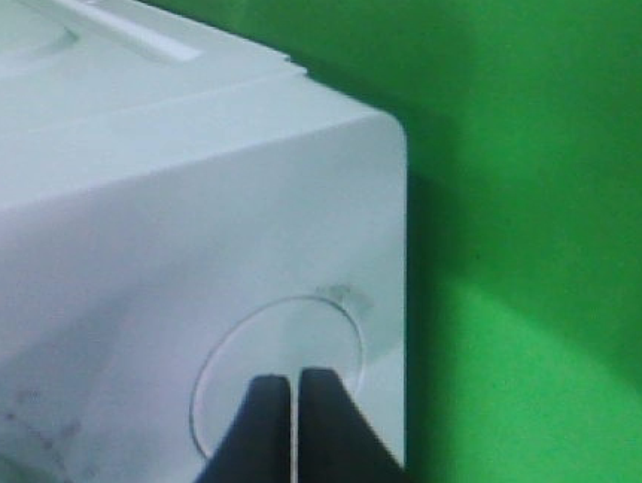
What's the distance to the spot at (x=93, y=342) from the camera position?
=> 10.3 centimetres, roughly.
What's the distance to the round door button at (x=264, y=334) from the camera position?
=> 12.0 centimetres, roughly.
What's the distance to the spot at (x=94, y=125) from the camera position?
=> 12.0 centimetres, roughly.
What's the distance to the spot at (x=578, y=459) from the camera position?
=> 13.1 centimetres, roughly.
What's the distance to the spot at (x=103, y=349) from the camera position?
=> 10.5 centimetres, roughly.
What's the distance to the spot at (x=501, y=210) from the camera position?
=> 13.3 centimetres, roughly.
